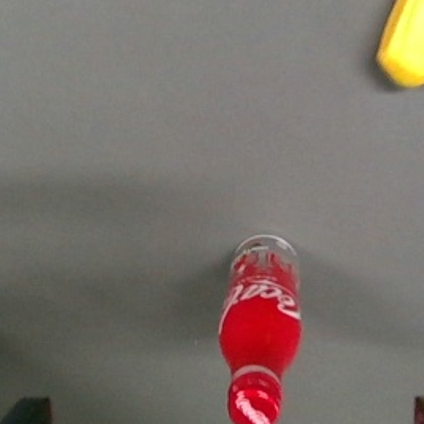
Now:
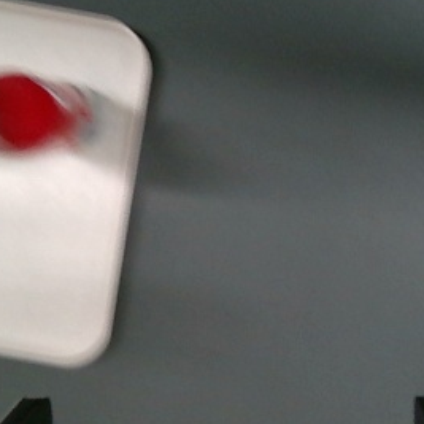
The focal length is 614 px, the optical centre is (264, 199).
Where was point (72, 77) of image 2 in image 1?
out of view
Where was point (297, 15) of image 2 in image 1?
out of view
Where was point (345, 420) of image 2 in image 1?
[216, 47]
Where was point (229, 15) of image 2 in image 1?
out of view
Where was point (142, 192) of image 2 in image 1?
out of view
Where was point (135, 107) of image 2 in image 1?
out of view
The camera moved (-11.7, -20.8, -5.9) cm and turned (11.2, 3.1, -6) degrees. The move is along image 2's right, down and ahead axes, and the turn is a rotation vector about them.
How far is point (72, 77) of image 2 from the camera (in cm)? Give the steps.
Same point in image 1: out of view, so can't triangulate
Depth by eye ≈ 46.1 cm
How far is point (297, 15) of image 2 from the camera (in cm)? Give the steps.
Same point in image 1: out of view, so can't triangulate
Depth by eye ≈ 46.3 cm
